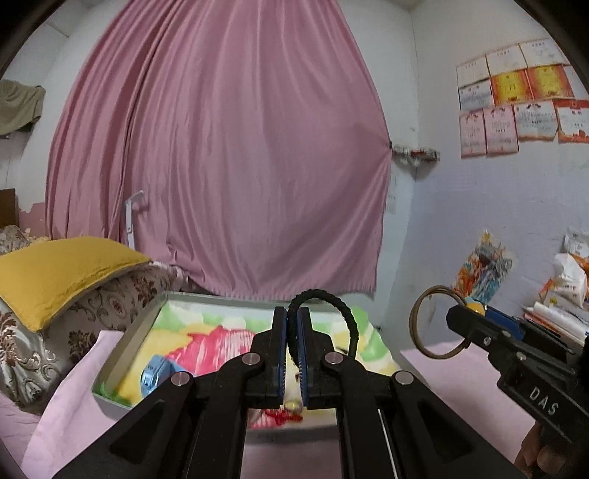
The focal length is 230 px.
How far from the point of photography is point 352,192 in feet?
4.260

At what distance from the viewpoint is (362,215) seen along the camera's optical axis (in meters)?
1.326

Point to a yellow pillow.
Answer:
[57, 272]

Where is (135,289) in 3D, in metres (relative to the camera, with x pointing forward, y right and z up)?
(0.623, -0.540, -0.161)

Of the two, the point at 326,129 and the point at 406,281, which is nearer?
the point at 326,129

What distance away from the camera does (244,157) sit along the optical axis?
1186 mm

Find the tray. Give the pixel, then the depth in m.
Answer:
(120, 350), 0.175 m

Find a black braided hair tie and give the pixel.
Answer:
[328,306]

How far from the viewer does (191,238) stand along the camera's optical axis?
1.221m

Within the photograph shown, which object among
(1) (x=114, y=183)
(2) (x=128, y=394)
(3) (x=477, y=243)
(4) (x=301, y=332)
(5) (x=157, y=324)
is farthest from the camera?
(1) (x=114, y=183)

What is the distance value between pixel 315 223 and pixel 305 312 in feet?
3.937

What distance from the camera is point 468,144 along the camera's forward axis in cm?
89.2

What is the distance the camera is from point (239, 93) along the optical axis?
43.01 inches

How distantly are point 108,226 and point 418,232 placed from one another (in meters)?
2.009

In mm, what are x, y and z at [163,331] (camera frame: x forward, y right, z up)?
(272, -191, -130)

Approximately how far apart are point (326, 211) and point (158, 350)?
115.9 centimetres

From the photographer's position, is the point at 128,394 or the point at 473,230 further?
the point at 473,230

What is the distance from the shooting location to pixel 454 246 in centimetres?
100.3

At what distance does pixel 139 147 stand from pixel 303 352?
1.483m

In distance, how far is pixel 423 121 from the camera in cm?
126.9

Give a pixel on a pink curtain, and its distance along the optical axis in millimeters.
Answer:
(220, 146), 1157 millimeters

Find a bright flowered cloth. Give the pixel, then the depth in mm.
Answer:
[205, 332], 300 mm
